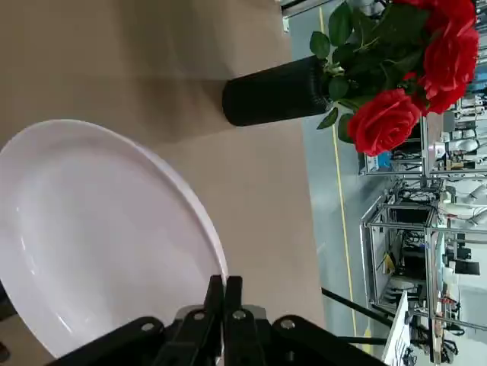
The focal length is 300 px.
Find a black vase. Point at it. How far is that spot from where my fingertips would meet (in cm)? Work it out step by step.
Where the fingertips would meet: at (228, 287), depth ≈ 15.6 cm
Black vase: at (284, 91), depth ≈ 48.6 cm
Ahead = object depth - fingertip depth = 48.6 - 15.6 = 33.0 cm
Right of the fingertips ≈ 7.5 cm
Down from the fingertips ≈ -20.7 cm
Distance = sqrt(ahead^2 + right^2 + down^2) = sqrt(33.0^2 + 7.5^2 + (-20.7)^2) = 39.7 cm
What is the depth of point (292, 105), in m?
0.49
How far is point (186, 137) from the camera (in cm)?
49.8
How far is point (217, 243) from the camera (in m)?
0.15
